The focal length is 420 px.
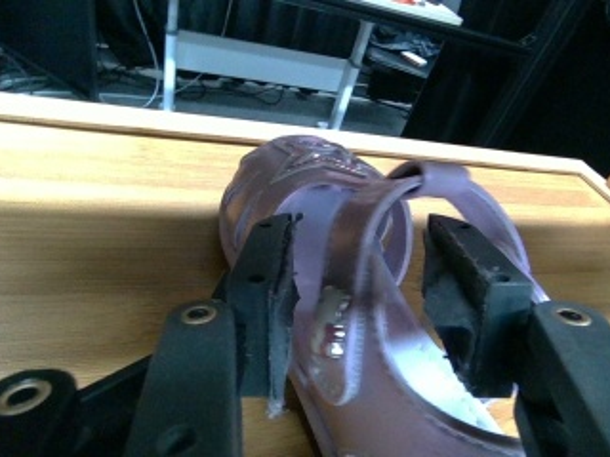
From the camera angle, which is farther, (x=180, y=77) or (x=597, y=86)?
(x=180, y=77)

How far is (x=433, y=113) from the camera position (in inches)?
68.23

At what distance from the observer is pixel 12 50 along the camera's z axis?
63.93 inches

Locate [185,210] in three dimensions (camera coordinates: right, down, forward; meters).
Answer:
(-0.053, -0.008, 0.188)

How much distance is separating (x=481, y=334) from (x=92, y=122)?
20.7 centimetres

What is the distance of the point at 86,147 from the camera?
20.2 centimetres

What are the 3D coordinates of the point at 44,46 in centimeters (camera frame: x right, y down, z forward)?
(-93.2, -65.4, 152.4)

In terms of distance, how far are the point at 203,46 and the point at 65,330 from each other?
5.531 feet

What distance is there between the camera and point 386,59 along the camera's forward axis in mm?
2212

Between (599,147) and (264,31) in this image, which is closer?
(599,147)

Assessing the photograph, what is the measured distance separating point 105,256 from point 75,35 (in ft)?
5.18

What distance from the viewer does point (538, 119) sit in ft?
3.98

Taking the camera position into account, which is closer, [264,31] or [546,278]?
[546,278]

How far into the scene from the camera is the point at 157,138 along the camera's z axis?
0.22 m

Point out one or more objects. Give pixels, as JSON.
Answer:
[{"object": "sandal", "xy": [351, 286]}]

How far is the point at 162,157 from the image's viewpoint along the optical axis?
8.36 inches

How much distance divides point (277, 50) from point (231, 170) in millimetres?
1677

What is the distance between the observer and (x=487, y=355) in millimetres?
77
